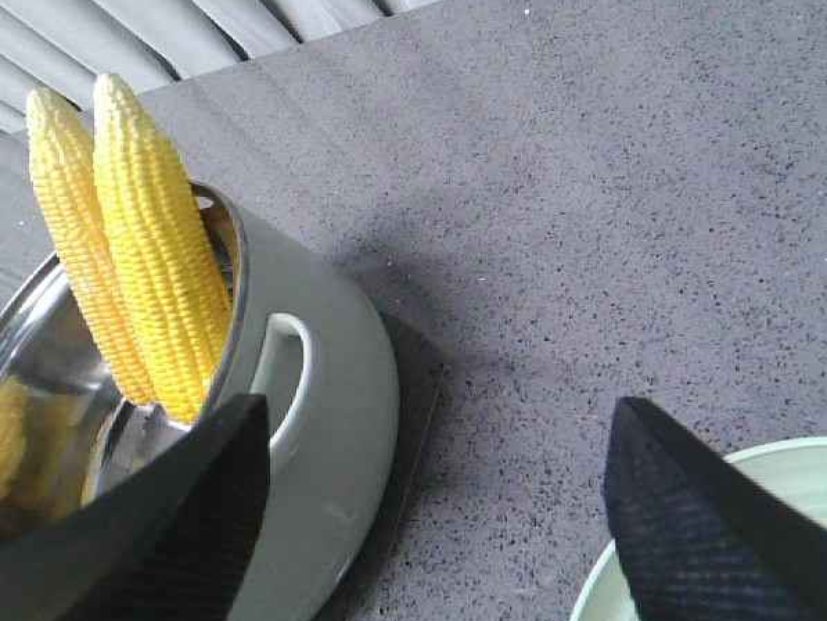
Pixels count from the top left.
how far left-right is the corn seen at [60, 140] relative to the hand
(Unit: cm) 18.6 cm to the left.
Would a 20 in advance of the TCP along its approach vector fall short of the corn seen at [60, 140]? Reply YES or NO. NO.
